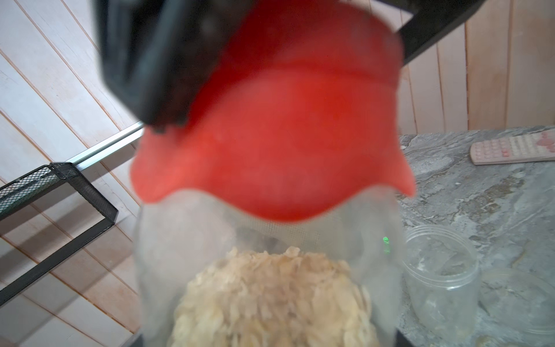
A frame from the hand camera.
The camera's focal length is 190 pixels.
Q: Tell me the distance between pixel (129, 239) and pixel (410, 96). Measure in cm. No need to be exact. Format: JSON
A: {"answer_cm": 87}
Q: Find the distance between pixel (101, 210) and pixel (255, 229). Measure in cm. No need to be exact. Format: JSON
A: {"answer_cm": 42}
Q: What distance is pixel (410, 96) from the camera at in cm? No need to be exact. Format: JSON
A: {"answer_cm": 59}
